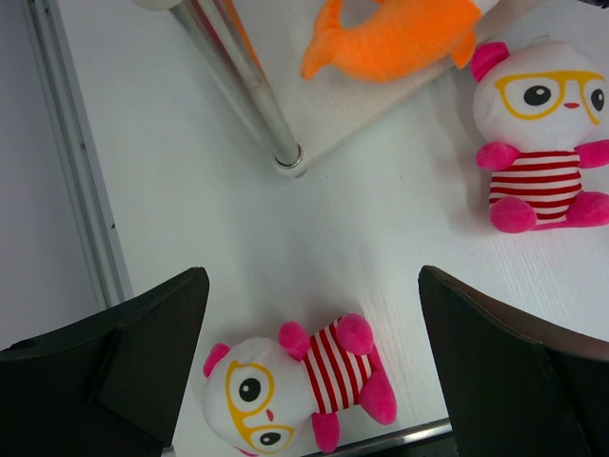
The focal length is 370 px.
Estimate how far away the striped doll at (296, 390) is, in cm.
36.8
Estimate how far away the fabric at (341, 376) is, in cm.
36.5
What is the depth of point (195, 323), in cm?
13.7
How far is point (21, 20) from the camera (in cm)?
50.5
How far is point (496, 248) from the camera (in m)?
0.41
